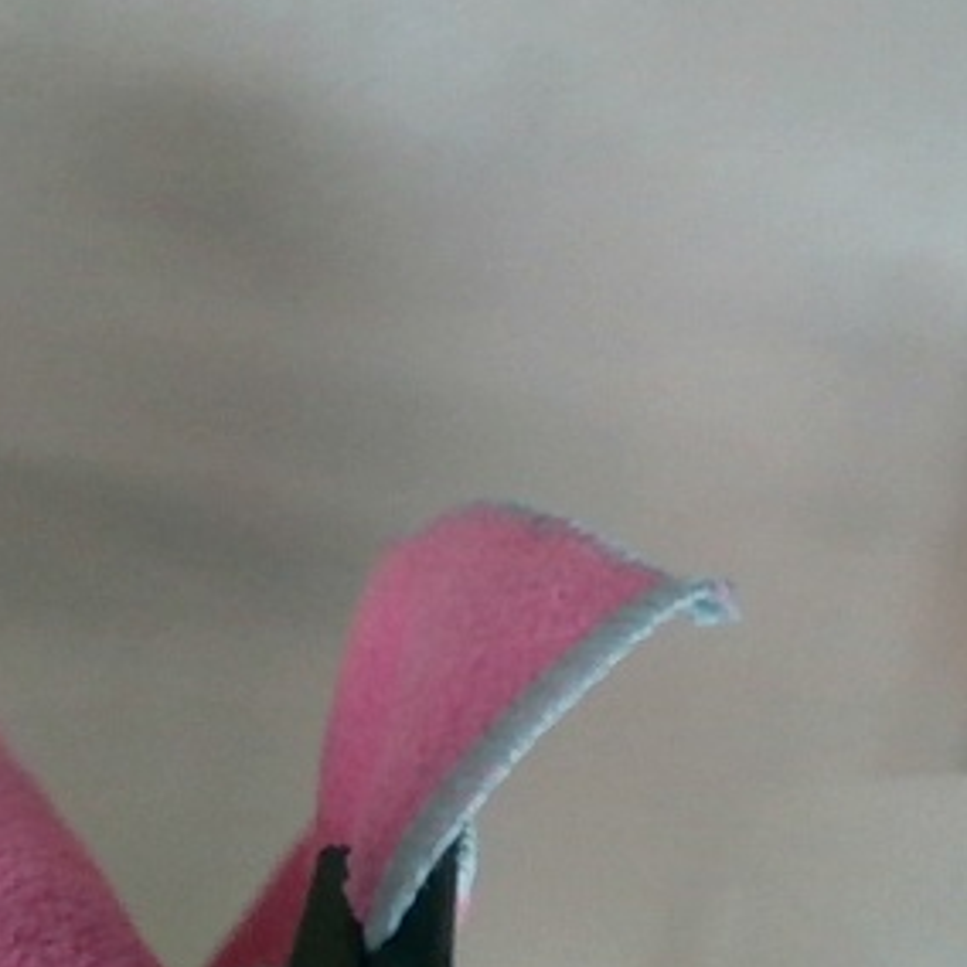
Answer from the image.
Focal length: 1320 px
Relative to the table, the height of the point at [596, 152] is 0.0 in.
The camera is 19.3 in above the table.
